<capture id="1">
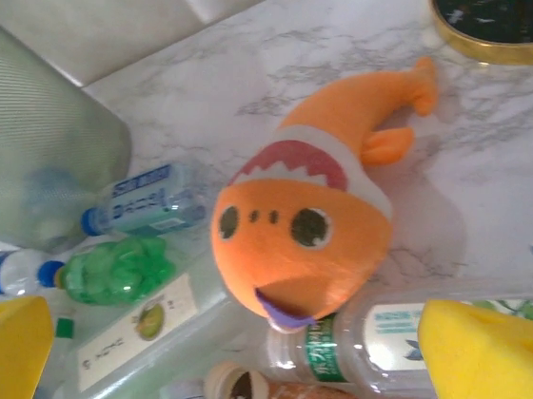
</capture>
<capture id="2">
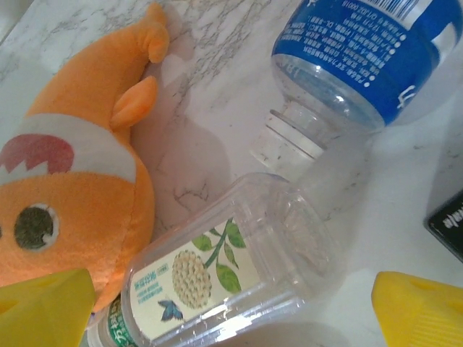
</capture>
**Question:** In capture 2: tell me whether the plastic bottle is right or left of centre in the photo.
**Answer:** right

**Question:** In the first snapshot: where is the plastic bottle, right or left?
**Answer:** left

